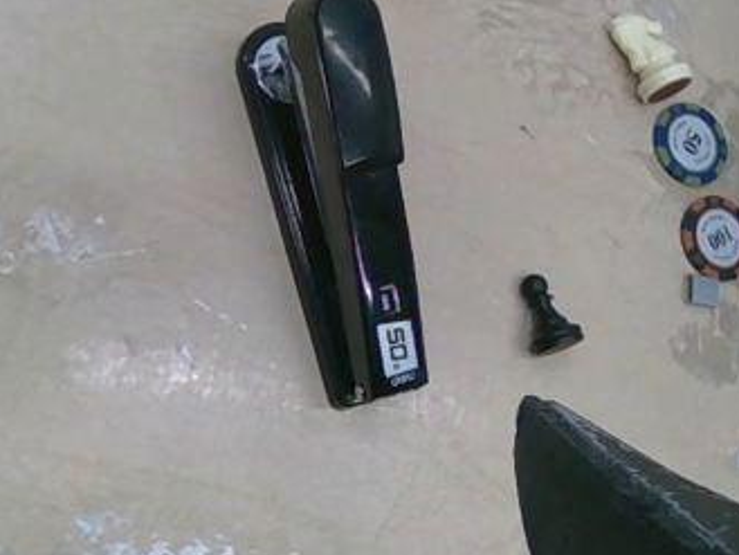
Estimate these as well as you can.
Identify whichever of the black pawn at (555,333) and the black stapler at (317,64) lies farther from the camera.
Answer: black pawn
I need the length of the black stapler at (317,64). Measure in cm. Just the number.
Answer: 14.1
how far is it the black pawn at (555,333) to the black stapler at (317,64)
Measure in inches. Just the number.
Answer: 6.0
